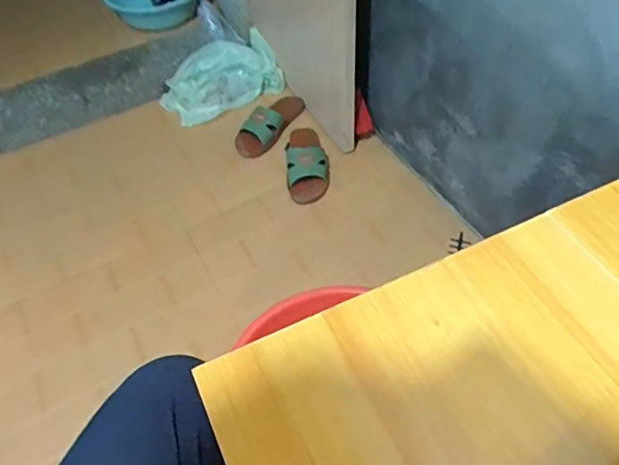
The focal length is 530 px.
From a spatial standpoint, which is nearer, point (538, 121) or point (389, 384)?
point (389, 384)

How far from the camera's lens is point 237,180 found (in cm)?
118.0

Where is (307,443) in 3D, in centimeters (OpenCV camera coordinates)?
(-0.1, 12.8, 31.9)

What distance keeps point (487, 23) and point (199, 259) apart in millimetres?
664

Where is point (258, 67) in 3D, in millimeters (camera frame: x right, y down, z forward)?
(-125, -408, 1305)

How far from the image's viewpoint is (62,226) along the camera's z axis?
1106mm

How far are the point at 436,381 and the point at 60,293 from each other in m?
0.875

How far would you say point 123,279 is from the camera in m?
1.033

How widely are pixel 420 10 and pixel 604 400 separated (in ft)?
2.425

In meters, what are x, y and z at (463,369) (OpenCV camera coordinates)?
(0.099, 0.088, 0.338)

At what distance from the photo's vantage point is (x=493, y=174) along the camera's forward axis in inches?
36.26

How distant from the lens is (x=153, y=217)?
3.676ft

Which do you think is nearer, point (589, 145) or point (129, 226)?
point (589, 145)

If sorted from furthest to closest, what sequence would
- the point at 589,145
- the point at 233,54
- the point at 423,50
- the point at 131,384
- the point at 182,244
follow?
1. the point at 233,54
2. the point at 182,244
3. the point at 423,50
4. the point at 589,145
5. the point at 131,384

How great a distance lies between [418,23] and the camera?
915mm

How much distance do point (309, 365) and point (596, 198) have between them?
27.2cm

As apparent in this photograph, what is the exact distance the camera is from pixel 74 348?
0.993 metres

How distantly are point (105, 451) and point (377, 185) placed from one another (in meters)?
0.796

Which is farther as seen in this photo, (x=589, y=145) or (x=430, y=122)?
(x=430, y=122)

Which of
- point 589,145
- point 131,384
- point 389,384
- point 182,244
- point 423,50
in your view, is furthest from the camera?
point 182,244

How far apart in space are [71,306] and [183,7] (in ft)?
2.980

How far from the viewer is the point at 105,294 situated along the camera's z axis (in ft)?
3.335

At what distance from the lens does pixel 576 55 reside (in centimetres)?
66.9
